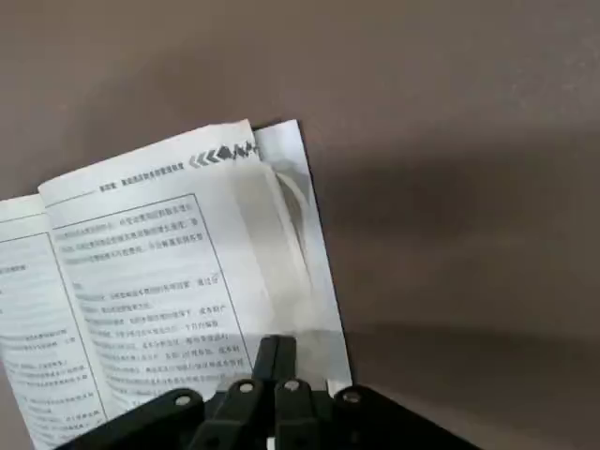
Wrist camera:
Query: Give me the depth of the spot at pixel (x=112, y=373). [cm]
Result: 19.8 cm.
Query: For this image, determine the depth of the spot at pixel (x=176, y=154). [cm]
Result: 14.8 cm.
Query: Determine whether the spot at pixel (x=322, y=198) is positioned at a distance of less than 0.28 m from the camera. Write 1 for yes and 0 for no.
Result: 1
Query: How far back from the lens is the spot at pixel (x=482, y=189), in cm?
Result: 11.2 cm.
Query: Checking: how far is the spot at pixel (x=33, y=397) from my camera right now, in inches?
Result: 9.6 in.
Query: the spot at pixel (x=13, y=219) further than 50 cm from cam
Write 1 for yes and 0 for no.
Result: 0
